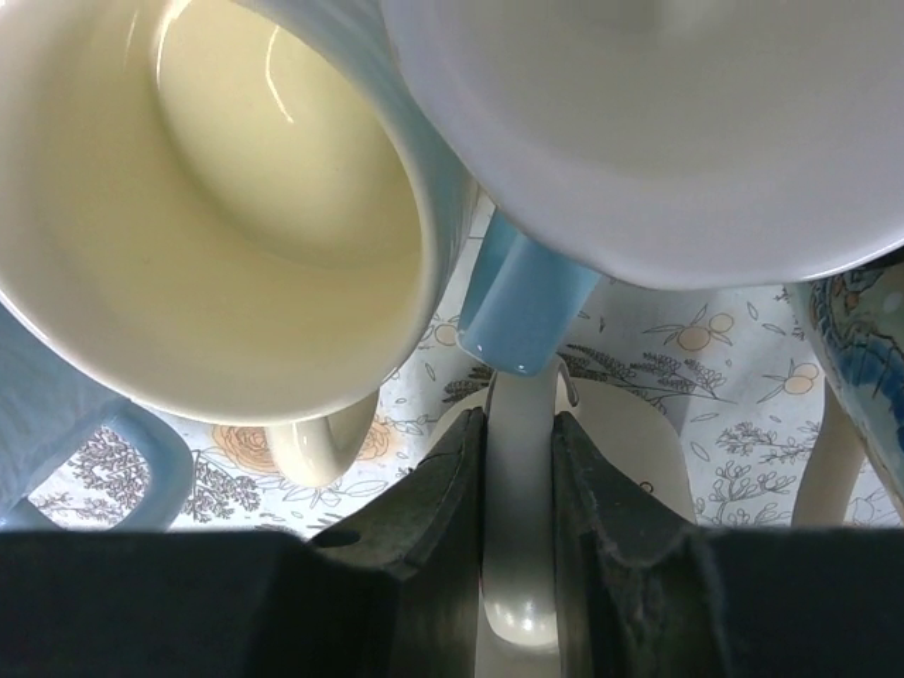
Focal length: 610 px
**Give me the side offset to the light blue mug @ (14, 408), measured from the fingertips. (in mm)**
Left: 135 mm.

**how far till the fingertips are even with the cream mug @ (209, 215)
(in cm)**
6.6 cm.

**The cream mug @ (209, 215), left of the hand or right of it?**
Left.

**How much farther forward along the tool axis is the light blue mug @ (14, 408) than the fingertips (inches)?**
0.3 in.

